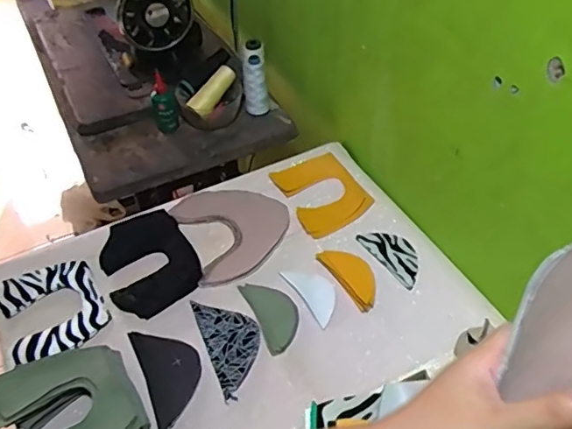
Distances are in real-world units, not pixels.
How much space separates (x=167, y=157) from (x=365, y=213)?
0.364 meters

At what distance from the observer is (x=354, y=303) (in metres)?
0.735

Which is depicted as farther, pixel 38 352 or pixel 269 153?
pixel 269 153

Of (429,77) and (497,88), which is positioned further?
(429,77)

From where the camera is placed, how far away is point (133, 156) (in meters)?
0.975

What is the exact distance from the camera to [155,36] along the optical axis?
101.4 centimetres

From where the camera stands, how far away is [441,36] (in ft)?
2.139

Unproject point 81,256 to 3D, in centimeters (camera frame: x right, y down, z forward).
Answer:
(-30.2, 6.3, 79.7)

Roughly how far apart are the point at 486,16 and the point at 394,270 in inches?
14.01

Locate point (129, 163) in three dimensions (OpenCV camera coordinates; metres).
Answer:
(-0.280, -0.092, 0.970)

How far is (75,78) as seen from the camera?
44.06 inches

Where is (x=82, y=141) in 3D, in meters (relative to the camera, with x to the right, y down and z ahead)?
(-0.373, -0.134, 0.993)

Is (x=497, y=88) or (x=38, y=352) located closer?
(x=497, y=88)

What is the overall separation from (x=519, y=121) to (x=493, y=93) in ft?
0.138

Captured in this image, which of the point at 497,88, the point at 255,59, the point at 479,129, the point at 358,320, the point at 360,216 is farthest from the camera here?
the point at 255,59

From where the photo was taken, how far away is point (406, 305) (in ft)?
2.443

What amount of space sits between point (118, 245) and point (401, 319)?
42.3 centimetres

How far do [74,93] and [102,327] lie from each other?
0.553 m

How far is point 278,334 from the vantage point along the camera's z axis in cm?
70.4

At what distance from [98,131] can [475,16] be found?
69.7 centimetres

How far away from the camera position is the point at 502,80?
581 mm

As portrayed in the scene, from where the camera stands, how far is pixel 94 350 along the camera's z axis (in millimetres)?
669

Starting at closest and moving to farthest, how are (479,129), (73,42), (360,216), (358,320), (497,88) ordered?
(497,88)
(479,129)
(358,320)
(360,216)
(73,42)
